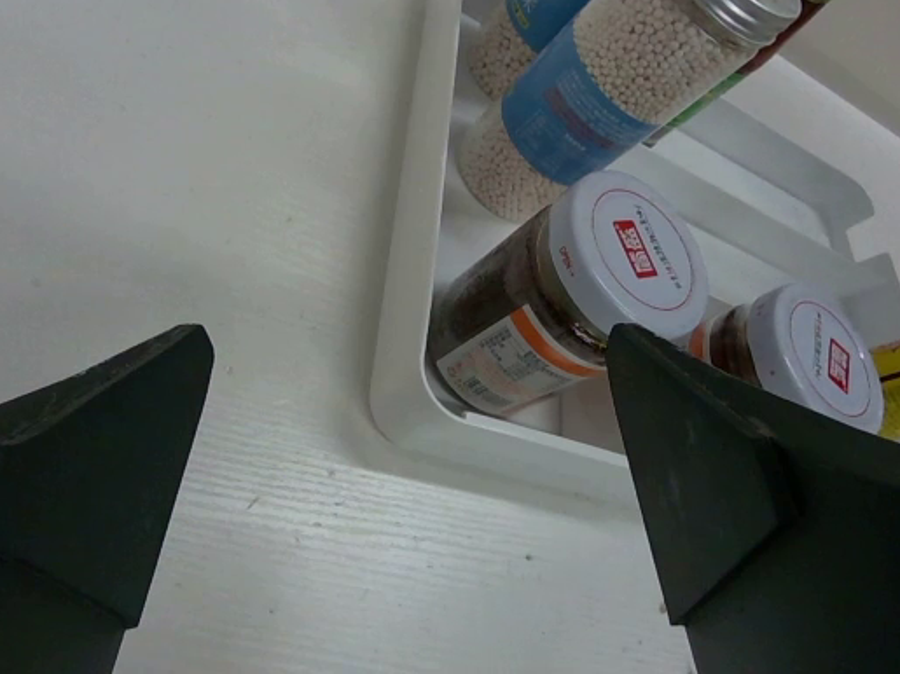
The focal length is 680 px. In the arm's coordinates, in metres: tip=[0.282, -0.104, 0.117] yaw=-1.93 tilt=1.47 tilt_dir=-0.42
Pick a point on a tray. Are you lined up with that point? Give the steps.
Tray: at (768, 227)
Where the gripper would land, going straight down: (250, 463)
Offset right in the picture ≈ 0.288 m
Offset up in the picture ≈ 0.178 m
Picture right, in the arm's axes = (cos(yaw), sin(yaw)) = (cos(-1.93), sin(-1.93)) = (-0.352, -0.936)
Picture up, in the arm's axes = (-sin(yaw), cos(yaw)) = (0.936, -0.352)
Move = offset right × picture right + offset up × picture up = 0.288 × (-0.352, -0.936) + 0.178 × (0.936, -0.352) = (0.065, -0.332) m
Goal = tip + move = (0.282, -0.104) + (0.065, -0.332) = (0.347, -0.436) m
Length of the move = √(0.065² + (-0.332)²) = 0.338 m
Lined up (within 0.02 m)? 0.338 ≥ 0.02, so no
